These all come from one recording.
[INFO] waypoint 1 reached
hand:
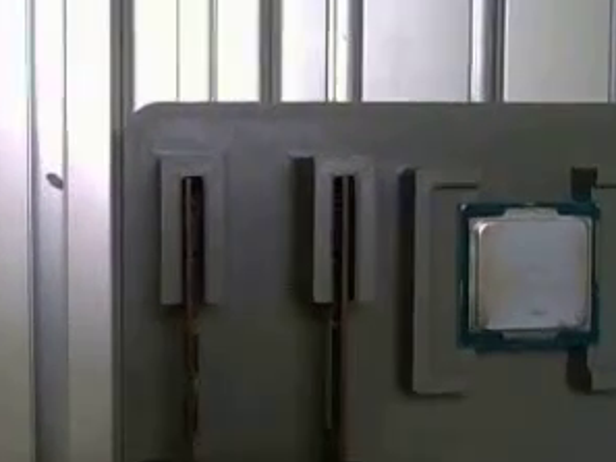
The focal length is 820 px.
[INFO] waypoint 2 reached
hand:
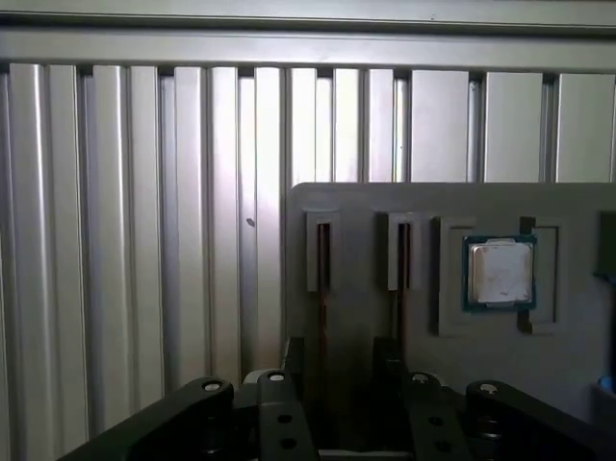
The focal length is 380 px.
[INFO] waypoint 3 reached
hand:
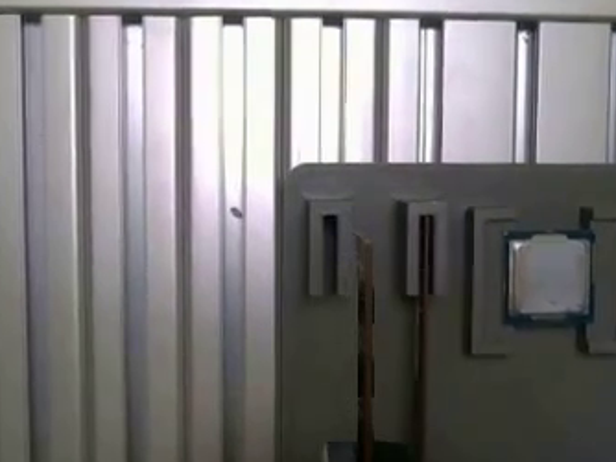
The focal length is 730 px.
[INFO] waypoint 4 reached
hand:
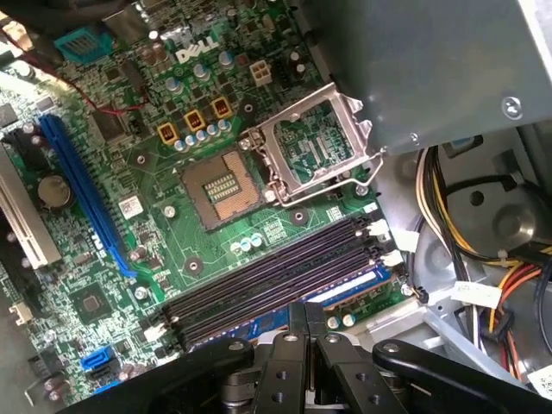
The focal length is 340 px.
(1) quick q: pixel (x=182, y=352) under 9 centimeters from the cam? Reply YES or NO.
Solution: NO
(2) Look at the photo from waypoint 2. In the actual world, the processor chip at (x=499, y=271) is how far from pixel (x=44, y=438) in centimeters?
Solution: 24.5 centimeters
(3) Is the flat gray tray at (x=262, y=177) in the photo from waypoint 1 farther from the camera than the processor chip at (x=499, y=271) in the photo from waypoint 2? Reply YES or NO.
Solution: YES
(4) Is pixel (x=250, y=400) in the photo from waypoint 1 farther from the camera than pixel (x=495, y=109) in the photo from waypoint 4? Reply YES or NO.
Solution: YES
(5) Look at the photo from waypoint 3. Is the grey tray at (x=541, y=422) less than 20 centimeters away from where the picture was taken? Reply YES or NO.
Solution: NO
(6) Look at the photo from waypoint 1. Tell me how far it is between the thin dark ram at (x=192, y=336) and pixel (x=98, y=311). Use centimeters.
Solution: 2.7 centimeters
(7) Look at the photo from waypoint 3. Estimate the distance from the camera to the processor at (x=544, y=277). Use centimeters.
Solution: 28.3 centimeters
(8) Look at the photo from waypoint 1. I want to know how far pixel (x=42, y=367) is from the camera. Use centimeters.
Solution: 21.3 centimeters
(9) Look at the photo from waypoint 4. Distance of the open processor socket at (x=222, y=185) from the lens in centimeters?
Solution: 21.7 centimeters
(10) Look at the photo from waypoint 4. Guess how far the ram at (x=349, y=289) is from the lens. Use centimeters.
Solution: 18.5 centimeters
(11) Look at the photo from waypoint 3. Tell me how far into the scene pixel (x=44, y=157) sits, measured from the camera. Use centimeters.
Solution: 28.9 centimeters
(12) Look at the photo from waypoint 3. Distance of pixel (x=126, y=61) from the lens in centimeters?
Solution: 29.0 centimeters
